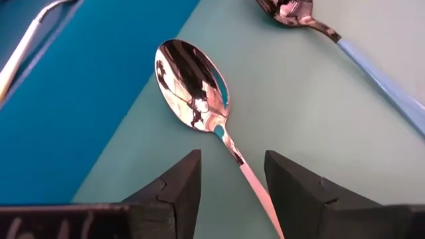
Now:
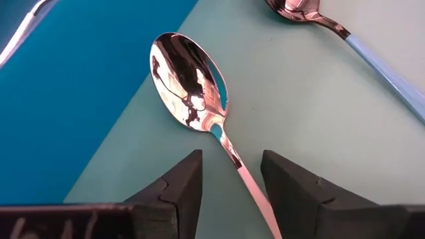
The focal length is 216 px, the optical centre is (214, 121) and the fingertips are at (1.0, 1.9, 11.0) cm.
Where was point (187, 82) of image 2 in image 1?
[191, 86]
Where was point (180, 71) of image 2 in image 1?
[183, 75]
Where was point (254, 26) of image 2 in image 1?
[250, 30]
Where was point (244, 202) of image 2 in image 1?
[245, 196]
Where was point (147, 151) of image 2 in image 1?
[153, 150]
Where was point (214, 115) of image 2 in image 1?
[217, 116]
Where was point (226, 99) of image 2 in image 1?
[227, 101]
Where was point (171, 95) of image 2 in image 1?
[177, 99]
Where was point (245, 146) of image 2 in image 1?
[246, 145]
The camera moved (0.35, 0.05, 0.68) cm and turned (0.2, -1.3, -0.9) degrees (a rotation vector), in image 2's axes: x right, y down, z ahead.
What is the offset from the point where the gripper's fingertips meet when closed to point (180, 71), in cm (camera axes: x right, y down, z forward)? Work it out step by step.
In image 1: (183, 75)
Lens distortion: small
Without the rotation = (183, 75) rotated by (-0.2, 1.3, 0.9) degrees = (189, 75)
Disparity in x = 189 − 180 = 9 px, too small to triangulate
Estimated depth ≈ 10.4 cm
Right of the camera = (x − centre x) × depth ÷ focal length = (180 − 214) × 10.4 ÷ 216 = -1.6 cm
Down from the camera = (y − centre y) × depth ÷ focal length = (71 − 121) × 10.4 ÷ 216 = -2.4 cm
From the fingertips = (right, down, depth) − fingertips = (-1.6, -2.4, 10.4) − (1.0, 1.9, 11.0) = (-2.6, -4.3, -0.6) cm
Between the fingers? no
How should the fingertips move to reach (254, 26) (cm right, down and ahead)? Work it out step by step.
In image 1: (250, 30)
Lens distortion: small
Without the rotation = (250, 30) rotated by (-0.2, 1.3, 0.9) degrees = (256, 31)
Disparity in y = 31 − 26 = 5 px, too small to triangulate
Estimated depth ≈ 12.7 cm
Right of the camera = (x − centre x) × depth ÷ focal length = (254 − 214) × 12.7 ÷ 216 = 2.4 cm
Down from the camera = (y − centre y) × depth ÷ focal length = (26 − 121) × 12.7 ÷ 216 = -5.6 cm
From the fingertips = (right, down, depth) − fingertips = (2.4, -5.6, 12.7) − (1.0, 1.9, 11.0) = (1.4, -7.5, 1.7) cm
Between the fingers? no
